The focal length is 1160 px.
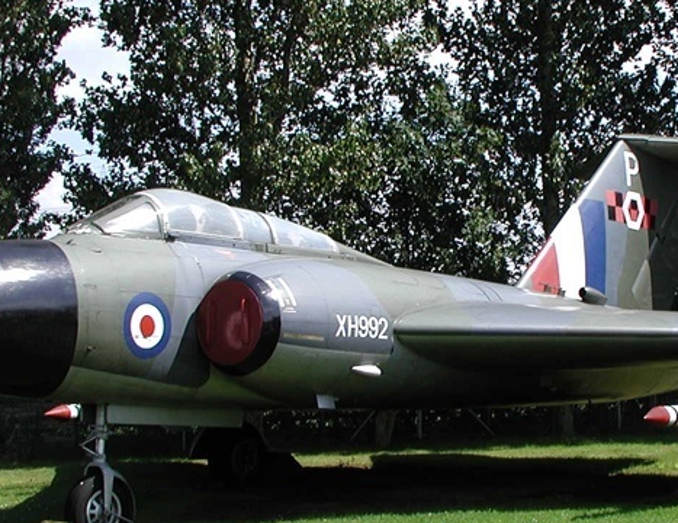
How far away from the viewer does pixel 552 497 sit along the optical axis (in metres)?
14.1

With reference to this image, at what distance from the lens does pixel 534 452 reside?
22704mm

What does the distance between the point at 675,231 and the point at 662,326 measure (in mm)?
5790

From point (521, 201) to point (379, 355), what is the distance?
47.5 ft

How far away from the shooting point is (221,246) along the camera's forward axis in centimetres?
1334

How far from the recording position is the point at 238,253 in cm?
1336

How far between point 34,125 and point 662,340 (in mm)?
15568

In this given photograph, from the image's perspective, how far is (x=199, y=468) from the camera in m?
19.4

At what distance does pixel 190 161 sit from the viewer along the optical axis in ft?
75.9

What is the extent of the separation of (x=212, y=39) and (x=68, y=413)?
12.4 m

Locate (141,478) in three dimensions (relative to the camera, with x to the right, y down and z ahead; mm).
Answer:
(-3025, 3362, 18204)

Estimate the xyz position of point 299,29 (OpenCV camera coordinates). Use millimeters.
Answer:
(-742, -4657, 24300)

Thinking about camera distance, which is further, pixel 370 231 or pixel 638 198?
pixel 370 231

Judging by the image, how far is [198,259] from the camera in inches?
505

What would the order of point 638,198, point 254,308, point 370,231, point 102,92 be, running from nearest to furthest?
1. point 254,308
2. point 638,198
3. point 102,92
4. point 370,231

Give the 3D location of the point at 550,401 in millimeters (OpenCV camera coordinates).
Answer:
(3064, 2025, 16518)

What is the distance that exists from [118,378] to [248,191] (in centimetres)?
1198

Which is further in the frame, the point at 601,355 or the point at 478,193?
the point at 478,193

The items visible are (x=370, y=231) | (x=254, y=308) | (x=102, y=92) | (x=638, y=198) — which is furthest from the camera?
(x=370, y=231)

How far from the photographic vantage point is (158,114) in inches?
973

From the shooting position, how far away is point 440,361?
563 inches

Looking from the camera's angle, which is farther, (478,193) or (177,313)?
(478,193)

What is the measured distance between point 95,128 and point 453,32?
355 inches
